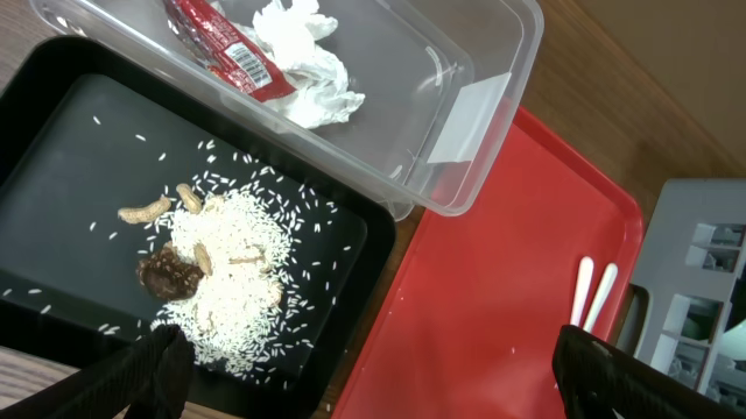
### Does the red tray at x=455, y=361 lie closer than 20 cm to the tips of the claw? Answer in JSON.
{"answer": false}

